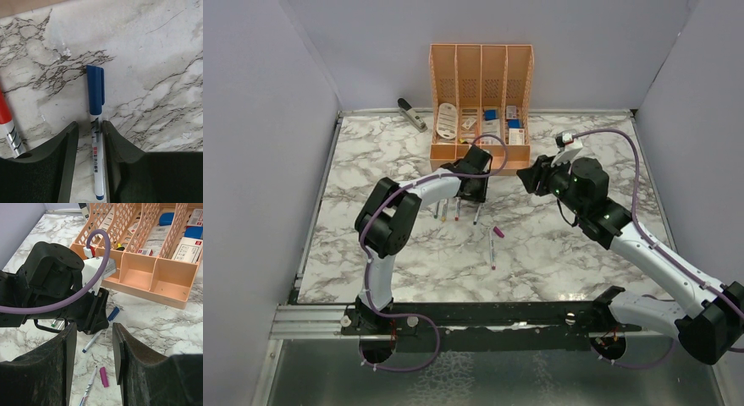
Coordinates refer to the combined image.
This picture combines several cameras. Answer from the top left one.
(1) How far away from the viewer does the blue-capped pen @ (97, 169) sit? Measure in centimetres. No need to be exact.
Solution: 16 cm
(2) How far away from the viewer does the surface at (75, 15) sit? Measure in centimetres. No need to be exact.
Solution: 12 cm
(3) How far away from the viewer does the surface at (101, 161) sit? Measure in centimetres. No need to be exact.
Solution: 16 cm
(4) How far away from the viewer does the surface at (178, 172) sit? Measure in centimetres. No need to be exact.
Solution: 3 cm
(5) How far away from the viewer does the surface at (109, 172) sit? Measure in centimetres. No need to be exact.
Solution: 8 cm
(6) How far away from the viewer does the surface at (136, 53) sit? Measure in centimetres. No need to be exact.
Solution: 14 cm
